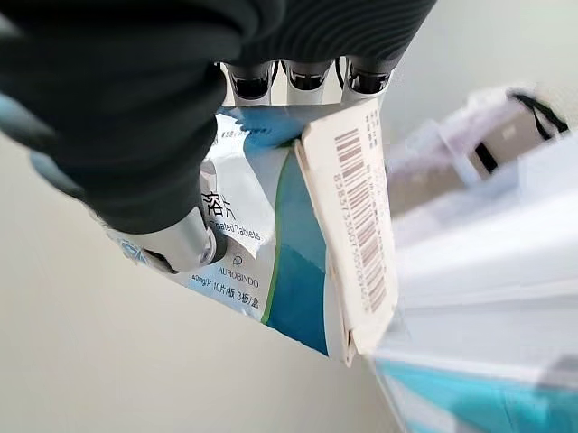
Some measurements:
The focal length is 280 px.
Work out how far the spot at (417,397) is from the camera's viewpoint. In inches, please. Number only. 14.3
How far is it from the spot at (490,373) over to the spot at (417,397)? In inches, please. Number only. 5.4
Estimate how far from the lens the spot at (415,382) is. In inches, please. Number only. 14.2
Report the depth value at the spot at (490,373). In inches, please. Number only. 10.3
